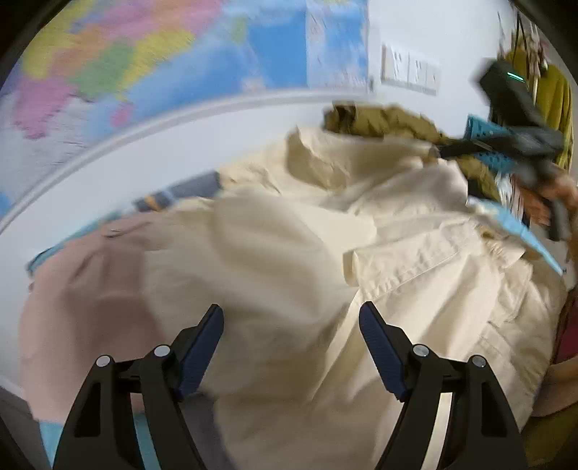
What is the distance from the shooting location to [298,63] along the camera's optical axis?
265mm

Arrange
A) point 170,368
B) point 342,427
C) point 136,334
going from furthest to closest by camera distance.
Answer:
1. point 136,334
2. point 342,427
3. point 170,368

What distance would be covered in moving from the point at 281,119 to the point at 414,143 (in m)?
0.239

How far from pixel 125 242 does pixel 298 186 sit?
0.849ft

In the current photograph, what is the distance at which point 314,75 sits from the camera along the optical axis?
0.290 meters

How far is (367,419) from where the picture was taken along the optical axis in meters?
0.112

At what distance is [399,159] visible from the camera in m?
0.314

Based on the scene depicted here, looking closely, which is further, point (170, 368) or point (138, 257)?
point (138, 257)

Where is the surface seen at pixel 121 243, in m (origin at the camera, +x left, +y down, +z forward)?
(0.214, -0.002, 0.230)

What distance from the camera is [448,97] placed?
43.7 cm

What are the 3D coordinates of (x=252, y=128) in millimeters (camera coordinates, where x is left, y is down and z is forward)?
(55, -182, 313)

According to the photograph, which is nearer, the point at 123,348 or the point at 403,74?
the point at 123,348

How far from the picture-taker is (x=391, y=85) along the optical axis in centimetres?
35.0

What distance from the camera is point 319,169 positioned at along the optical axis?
31.9 centimetres

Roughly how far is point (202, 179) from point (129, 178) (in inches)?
4.63

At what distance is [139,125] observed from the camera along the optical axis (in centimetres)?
22.1

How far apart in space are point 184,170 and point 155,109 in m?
0.108

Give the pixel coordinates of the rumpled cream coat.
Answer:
[289, 235]
